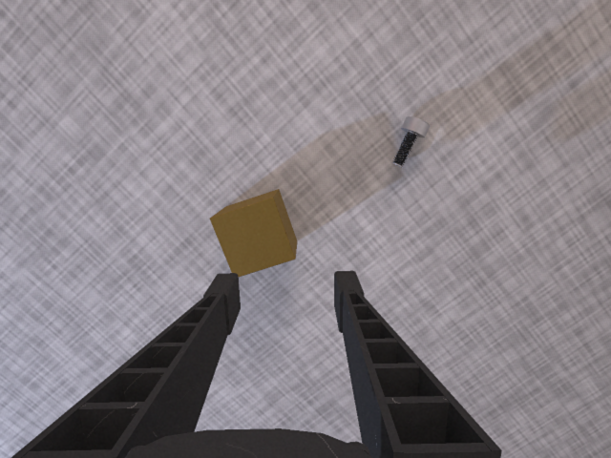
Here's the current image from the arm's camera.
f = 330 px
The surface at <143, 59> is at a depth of twenty centimetres.
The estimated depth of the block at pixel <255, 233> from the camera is eighteen centimetres.
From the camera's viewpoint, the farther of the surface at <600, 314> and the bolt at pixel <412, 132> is the surface at <600, 314>.
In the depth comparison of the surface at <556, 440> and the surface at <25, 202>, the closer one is the surface at <25, 202>.
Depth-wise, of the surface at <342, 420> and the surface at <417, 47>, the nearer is the surface at <417, 47>.
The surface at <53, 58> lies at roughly twenty centimetres from the camera.
